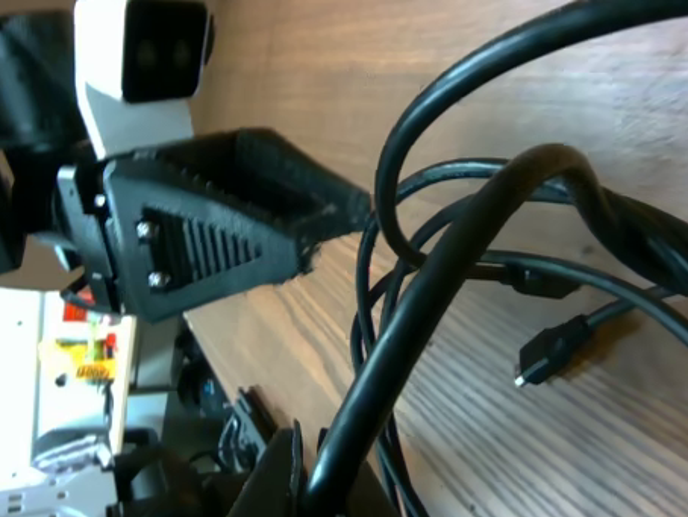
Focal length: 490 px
estimated width of the small plug located at (549, 350): 0.7 inches
the small plug located at (549, 350) end-to-end length: 1.6 inches
